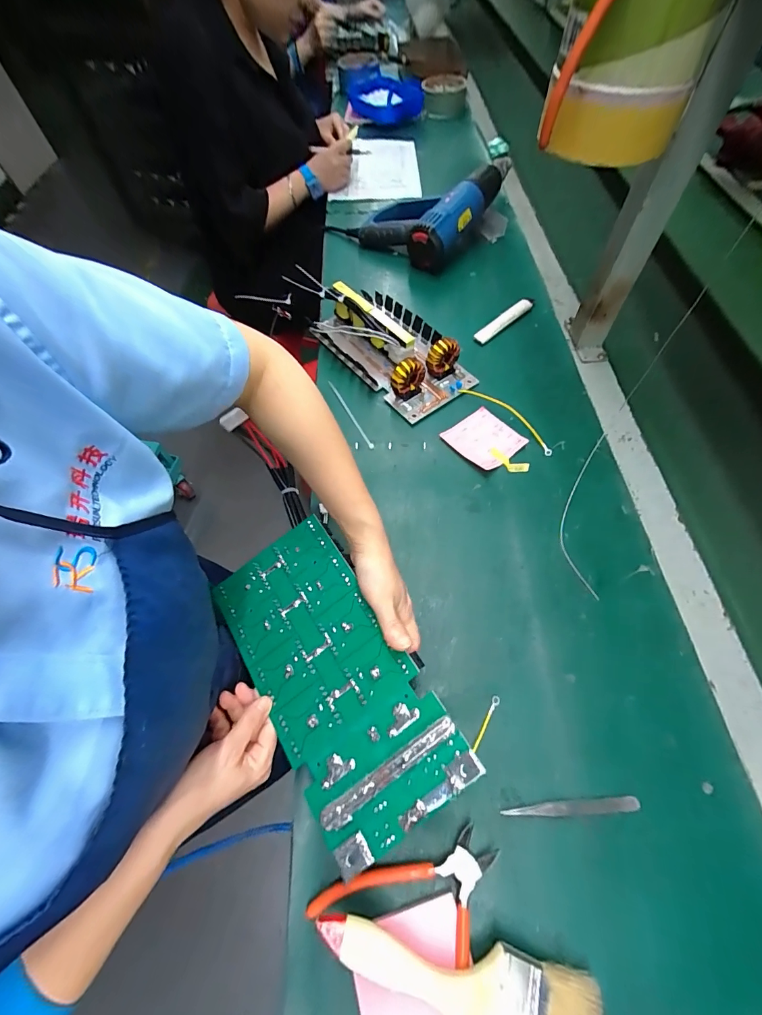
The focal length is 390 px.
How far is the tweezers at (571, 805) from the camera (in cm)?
33.4
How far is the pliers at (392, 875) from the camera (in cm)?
30.1
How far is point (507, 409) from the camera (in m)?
0.531
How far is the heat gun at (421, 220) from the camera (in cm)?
74.8
